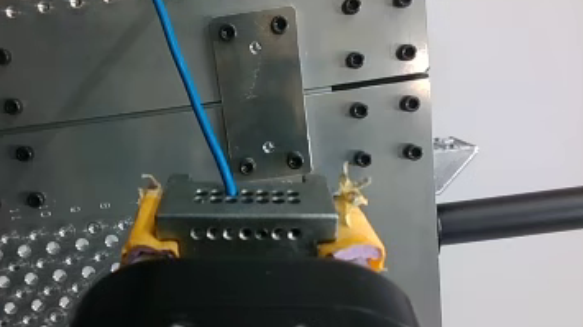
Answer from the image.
Not the length, the width: how wide is the bolted metal plate at (261, 91)?
=> approx. 0.049 m
Check the length of the bolted metal plate at (261, 91).
=> approx. 0.098 m
i need the depth for the bolted metal plate at (261, 91)
=> approx. 0.300 m
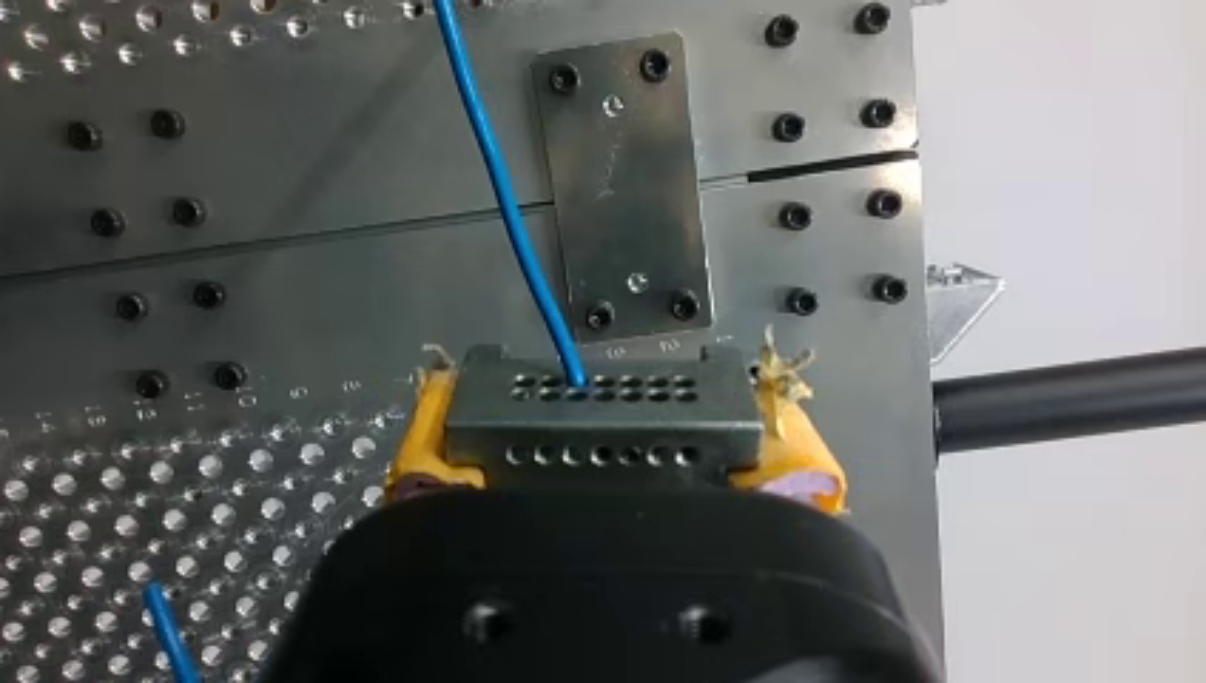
i need the depth for the bolted metal plate at (618, 112)
=> approx. 0.290 m
